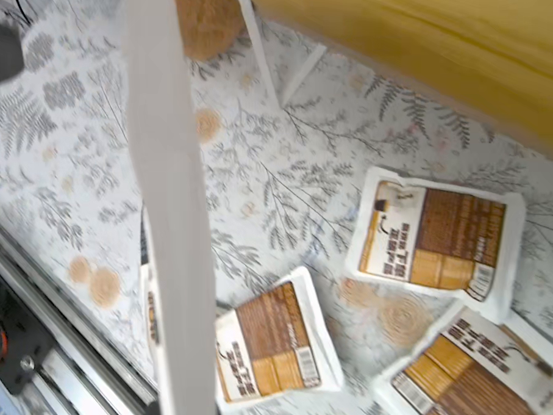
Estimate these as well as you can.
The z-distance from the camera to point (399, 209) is 38.0 cm.
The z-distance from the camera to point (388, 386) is 35.1 cm.
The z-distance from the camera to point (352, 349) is 37.9 cm.
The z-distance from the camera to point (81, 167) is 47.2 cm.
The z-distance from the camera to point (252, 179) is 43.1 cm.
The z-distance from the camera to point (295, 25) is 28.4 cm.
